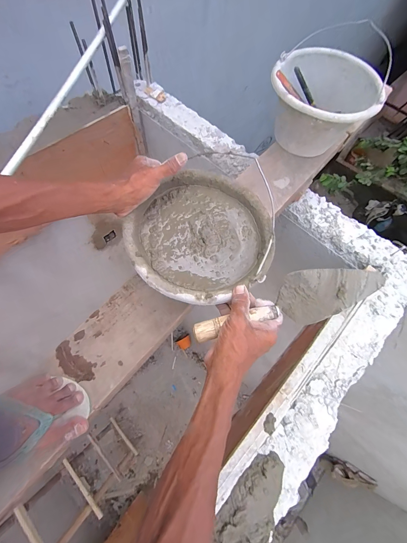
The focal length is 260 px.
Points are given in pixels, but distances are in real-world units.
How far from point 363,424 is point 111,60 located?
2110 mm

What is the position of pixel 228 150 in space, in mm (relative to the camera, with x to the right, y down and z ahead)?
(80, -399, 861)

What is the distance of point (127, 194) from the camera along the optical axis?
0.409m

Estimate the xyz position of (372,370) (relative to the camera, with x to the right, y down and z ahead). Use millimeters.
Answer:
(699, 408, 1132)

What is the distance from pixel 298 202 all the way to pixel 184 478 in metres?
0.745

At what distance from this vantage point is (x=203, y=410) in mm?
333

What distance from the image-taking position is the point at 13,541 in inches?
62.56

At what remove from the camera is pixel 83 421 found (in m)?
0.469

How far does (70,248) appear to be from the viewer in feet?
4.148

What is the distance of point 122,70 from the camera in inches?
31.42

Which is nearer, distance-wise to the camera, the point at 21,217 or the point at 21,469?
the point at 21,217

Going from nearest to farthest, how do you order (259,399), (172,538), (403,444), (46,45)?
(172,538)
(259,399)
(46,45)
(403,444)

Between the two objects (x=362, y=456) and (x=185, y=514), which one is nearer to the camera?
(x=185, y=514)

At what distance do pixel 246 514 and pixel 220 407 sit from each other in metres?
0.328

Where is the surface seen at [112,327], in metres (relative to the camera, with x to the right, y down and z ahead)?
(-0.184, 0.112, 0.535)

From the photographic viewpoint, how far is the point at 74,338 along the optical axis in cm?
52.2

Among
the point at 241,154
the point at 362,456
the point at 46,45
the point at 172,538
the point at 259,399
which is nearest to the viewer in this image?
the point at 172,538

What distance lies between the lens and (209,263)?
448 millimetres

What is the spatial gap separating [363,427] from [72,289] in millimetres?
1833

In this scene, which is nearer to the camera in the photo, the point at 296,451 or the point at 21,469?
the point at 21,469

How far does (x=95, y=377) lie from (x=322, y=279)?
44.0cm

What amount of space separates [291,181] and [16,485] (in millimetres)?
825

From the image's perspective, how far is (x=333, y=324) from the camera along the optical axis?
65.7 cm
